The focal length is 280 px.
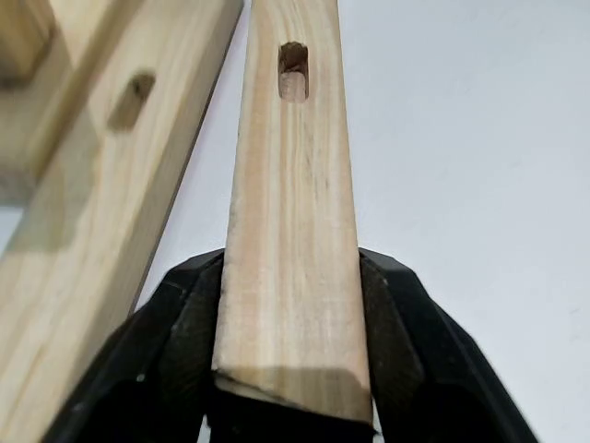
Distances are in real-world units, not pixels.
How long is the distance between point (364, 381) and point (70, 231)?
0.10 meters

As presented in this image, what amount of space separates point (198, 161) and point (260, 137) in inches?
1.53

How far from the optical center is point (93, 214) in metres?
0.10

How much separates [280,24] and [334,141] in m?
0.07

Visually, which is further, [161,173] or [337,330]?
[161,173]

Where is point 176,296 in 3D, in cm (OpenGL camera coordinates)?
(-2.7, -1.4, -6.5)

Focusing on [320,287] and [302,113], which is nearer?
[320,287]

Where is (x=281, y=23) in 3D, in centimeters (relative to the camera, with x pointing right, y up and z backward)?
(-0.5, 9.4, -12.4)

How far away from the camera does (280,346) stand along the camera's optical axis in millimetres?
74

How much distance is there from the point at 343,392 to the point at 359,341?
1.3 cm

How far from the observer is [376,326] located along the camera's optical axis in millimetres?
70

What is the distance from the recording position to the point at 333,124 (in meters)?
0.10

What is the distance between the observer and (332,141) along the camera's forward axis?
0.10 meters

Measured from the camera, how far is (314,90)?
0.11m

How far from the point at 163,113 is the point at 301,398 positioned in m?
0.11

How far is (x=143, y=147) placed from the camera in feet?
0.35

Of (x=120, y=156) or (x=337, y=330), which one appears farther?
(x=120, y=156)

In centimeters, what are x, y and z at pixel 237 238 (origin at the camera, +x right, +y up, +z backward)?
(-1.7, 0.0, -8.6)

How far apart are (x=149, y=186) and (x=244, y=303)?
0.194 feet

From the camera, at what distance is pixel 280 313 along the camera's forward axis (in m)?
0.08

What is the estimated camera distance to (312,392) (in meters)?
0.07
